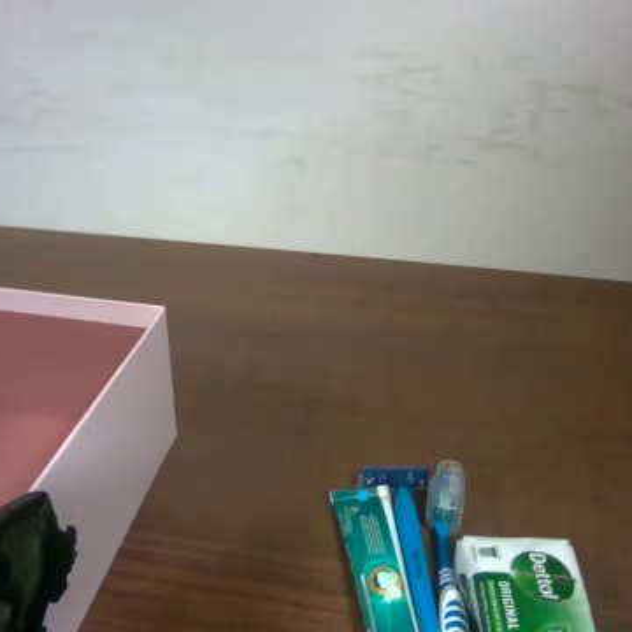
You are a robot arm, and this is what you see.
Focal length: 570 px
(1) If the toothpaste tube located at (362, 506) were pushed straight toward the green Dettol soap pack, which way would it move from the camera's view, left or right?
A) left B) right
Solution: B
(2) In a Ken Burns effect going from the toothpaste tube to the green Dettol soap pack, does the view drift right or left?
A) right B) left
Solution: A
